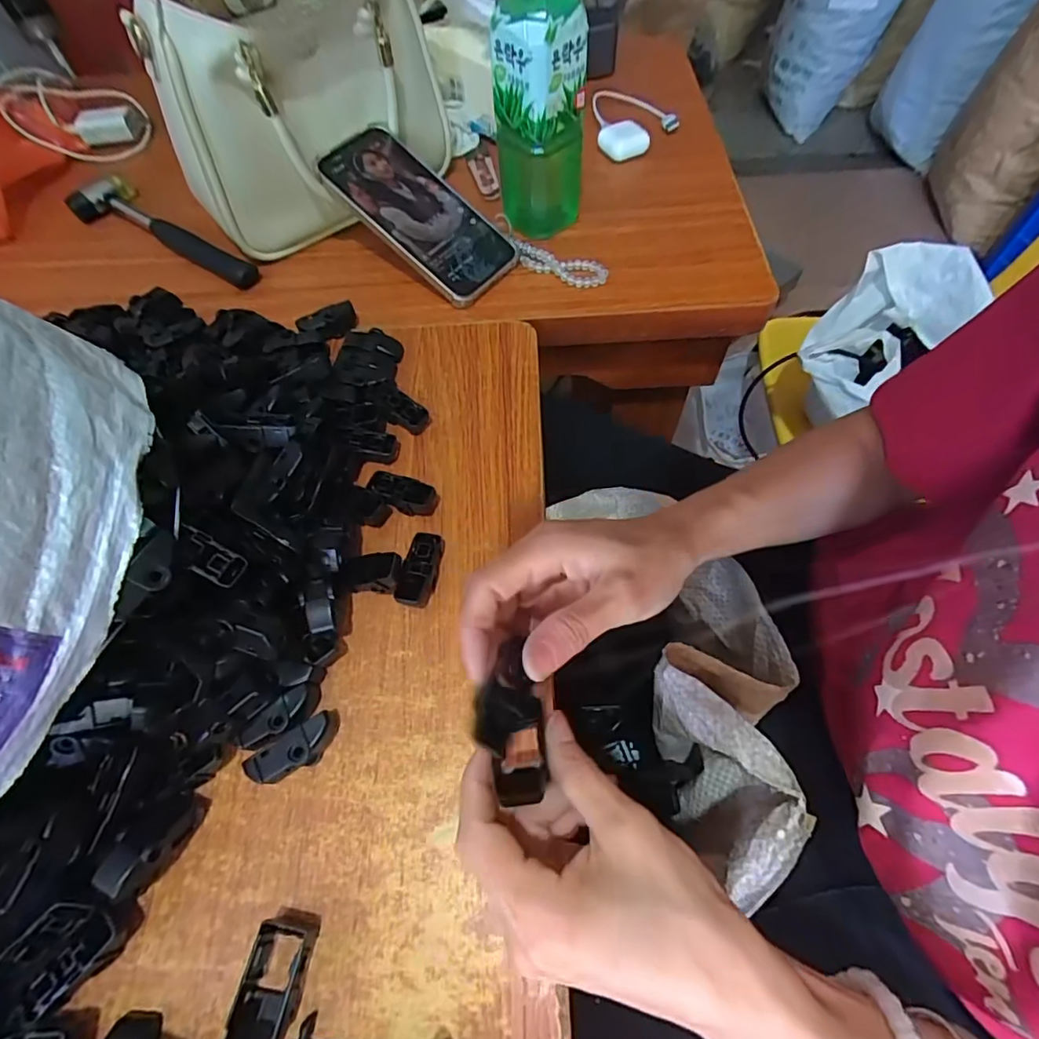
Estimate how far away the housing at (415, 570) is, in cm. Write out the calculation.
Edge pixels: (432, 533), (408, 606)
Physical size across the line of sight: about 4.6 cm
Apparent size = sqrt((432 - 408)^2 + (606 - 533)^2) = 77 px
Focal length: about 520 px
Distance = focal length * physical size / apparent size = 520 * 4.6 / 77 = 31.1 cm
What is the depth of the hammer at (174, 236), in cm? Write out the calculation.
Edge pixels: (69, 194), (260, 277)
Physical size across the line of sight: about 20.1 cm
Apparent size = sqrt((260 - 69)^2 + (277 - 194)^2) = 208 px
Distance = focal length * physical size / apparent size = 520 * 20.1 / 208 = 50.2 cm
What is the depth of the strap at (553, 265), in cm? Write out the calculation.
Edge pixels: (513, 246), (608, 273)
Physical size across the line of sight: about 8.7 cm
Apparent size = sqrt((608 - 513)^2 + (273 - 246)^2) = 99 px
Distance = focal length * physical size / apparent size = 520 * 8.7 / 99 = 45.7 cm
